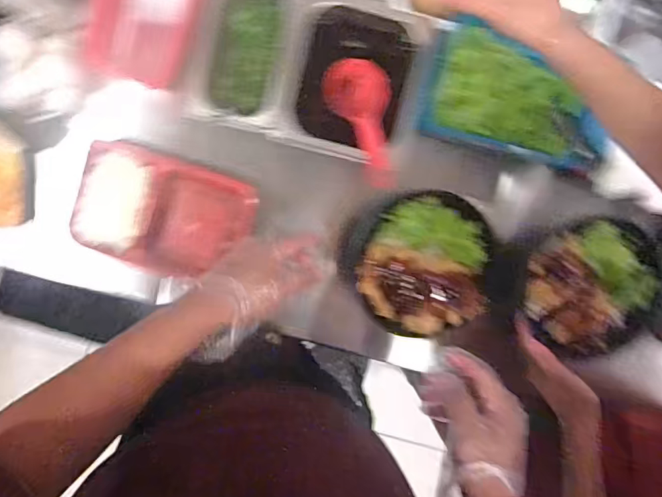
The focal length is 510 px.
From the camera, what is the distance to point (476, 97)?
625 mm

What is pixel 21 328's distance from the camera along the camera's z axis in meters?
1.51

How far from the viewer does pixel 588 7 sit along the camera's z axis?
2.236 feet

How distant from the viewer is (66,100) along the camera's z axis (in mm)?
614

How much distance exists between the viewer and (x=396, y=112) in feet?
2.10

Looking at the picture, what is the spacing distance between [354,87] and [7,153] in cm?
44.5

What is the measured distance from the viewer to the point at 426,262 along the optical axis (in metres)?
0.65

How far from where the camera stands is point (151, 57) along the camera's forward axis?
0.60m

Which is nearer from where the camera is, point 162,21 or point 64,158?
point 162,21

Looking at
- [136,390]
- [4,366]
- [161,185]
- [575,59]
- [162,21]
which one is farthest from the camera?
[4,366]

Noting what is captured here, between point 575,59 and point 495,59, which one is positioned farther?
point 495,59

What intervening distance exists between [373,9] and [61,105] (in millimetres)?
390

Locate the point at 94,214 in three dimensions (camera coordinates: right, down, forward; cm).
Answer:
(-29.7, -4.2, 62.1)

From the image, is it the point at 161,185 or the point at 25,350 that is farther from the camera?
the point at 25,350

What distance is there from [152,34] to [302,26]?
17.3cm

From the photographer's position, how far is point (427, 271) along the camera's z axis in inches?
25.39

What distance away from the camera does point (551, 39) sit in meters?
0.51

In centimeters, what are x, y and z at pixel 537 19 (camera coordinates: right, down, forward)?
(19.2, -21.5, 52.2)

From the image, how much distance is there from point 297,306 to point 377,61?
1.071ft

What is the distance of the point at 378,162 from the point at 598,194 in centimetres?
28.0

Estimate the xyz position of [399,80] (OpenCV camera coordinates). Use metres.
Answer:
(0.078, -0.198, 0.635)

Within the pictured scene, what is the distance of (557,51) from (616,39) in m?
0.24

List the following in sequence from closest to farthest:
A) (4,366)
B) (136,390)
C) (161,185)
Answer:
(136,390)
(161,185)
(4,366)
